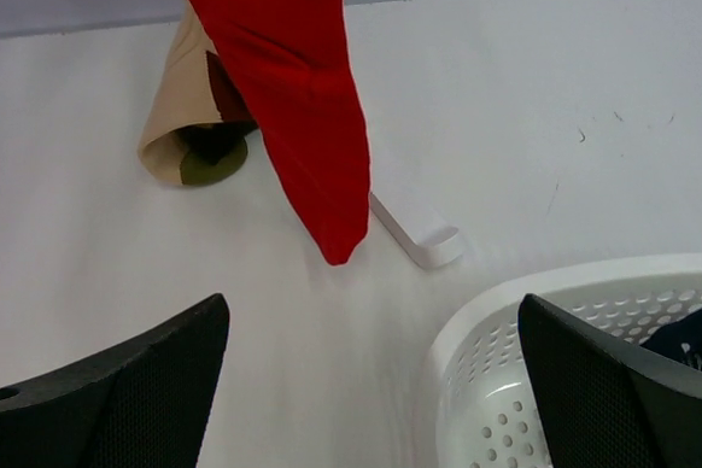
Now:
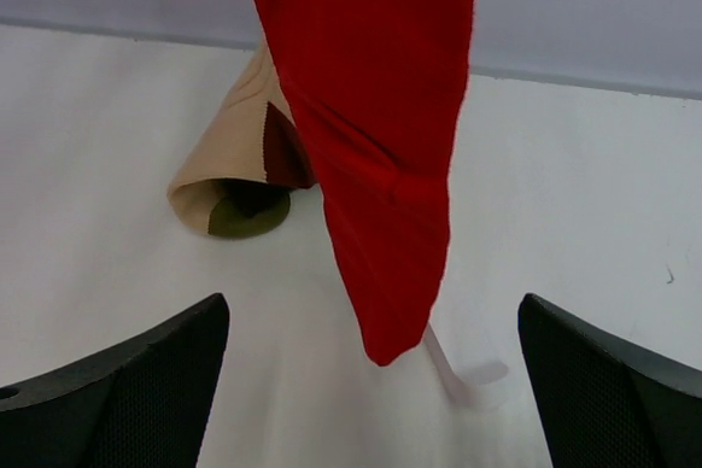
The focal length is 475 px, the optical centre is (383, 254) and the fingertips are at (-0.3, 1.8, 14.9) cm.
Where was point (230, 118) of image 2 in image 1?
[176, 75]
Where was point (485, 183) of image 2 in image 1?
[408, 91]
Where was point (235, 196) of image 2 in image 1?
[198, 147]
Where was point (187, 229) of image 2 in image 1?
[163, 184]
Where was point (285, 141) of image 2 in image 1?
[226, 81]
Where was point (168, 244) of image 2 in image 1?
[149, 201]
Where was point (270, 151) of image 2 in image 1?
[219, 93]
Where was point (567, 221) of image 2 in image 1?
[484, 108]
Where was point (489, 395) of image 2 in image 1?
[447, 250]
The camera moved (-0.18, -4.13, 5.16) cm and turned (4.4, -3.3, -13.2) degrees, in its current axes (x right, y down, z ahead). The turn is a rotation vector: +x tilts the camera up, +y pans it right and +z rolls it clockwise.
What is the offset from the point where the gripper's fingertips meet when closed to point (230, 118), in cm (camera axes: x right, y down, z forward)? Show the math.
In image 1: (176, 75)
Lens distortion: small, but there's too little parallax to triangulate reliably
Depth ≈ 27.3 cm
Right of the camera = (x - centre x) · depth / focal length = (230 - 383) · 27.3 / 475 = -8.8 cm
Down from the camera = (y - centre y) · depth / focal length = (118 - 254) · 27.3 / 475 = -7.8 cm
From the fingertips = (right, down, depth) - fingertips = (-8.8, -7.8, 27.3) - (-0.3, 1.8, 14.9) = (-8.5, -9.6, 12.4) cm
Between the fingers? no
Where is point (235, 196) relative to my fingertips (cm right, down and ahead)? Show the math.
In image 1: (198, 147)
Lens distortion: small
With the camera's turn undone = (198, 147) rotated by (-4.4, 3.3, 13.2) degrees = (255, 151)
Disparity in y = 151 - 196 = -45 px
Pixels from centre = 151 - 254 = -103 px
Depth = (focal length · move down - pixels from centre · move ahead) / disparity = (475 · (-4.13) - (-103) · 5.16) / (-45) = (-1961.75 - (-531.48)) / (-45) = -1430.27 / (-45) = 31.8 cm
Right of the camera = (x - centre x) · depth / focal length = (235 - 383) · 31.8 / 475 = -9.9 cm
Down from the camera = (y - centre y) · depth / focal length = (196 - 254) · 31.8 / 475 = -3.9 cm
From the fingertips = (right, down, depth) - fingertips = (-9.9, -3.9, 31.8) - (-0.3, 1.8, 14.9) = (-9.6, -5.7, 16.9) cm
Between the fingers? no
